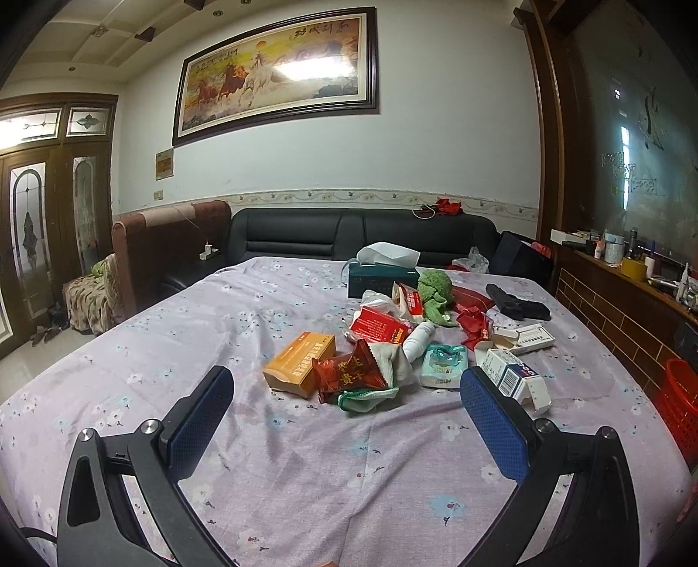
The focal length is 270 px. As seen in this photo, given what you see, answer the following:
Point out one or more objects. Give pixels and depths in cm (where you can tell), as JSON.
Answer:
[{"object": "orange cardboard box", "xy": [299, 362], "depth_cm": 29.3}, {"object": "bench", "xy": [218, 436]}, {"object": "red crinkled snack wrapper", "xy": [349, 370], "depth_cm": 24.7}]

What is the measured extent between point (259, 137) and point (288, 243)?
3.064ft

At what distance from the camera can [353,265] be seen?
562mm

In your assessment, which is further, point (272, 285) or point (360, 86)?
point (360, 86)

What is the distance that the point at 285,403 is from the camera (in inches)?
10.13

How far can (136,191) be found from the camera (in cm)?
219.6

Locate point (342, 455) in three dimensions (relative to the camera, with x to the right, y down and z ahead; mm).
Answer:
(-4, 141, 198)

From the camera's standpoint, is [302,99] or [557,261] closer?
[557,261]

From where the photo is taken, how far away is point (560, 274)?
1022mm

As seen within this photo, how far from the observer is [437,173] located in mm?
1589

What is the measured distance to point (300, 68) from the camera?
1479 millimetres

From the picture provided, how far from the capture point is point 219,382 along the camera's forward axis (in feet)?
0.303

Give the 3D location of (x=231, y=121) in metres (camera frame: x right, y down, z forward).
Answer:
(-0.949, -1.386, 1.728)

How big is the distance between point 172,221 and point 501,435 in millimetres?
1819

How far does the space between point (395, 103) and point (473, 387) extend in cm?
191.9

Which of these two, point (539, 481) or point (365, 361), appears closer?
point (539, 481)

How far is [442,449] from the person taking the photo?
0.198 metres

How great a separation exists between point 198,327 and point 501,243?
4.665ft
